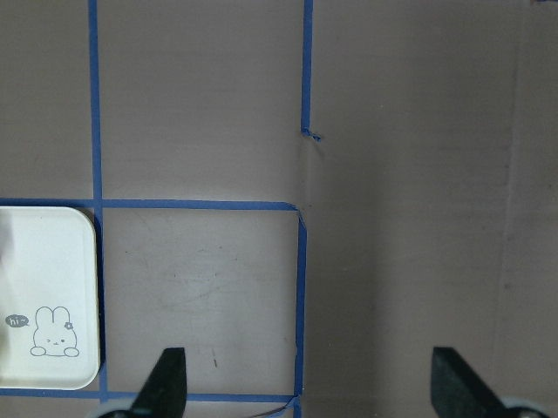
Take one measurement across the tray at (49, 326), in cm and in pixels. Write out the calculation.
Physical size ≈ 22.5 cm
Opposite edges: (49, 207), (49, 388)
Size in the image = 388 − 207 = 181 px
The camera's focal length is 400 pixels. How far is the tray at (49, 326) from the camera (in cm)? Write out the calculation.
Depth = focal length × physical size / size in the image = 400 × 22.5 / 181 = 49.7 cm
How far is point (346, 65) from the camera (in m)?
0.456
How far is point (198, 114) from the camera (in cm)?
46.2
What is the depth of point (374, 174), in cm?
46.9
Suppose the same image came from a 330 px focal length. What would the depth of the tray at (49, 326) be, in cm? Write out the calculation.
Depth = focal length × physical size / size in the image = 330 × 22.5 / 181 = 41.0 cm
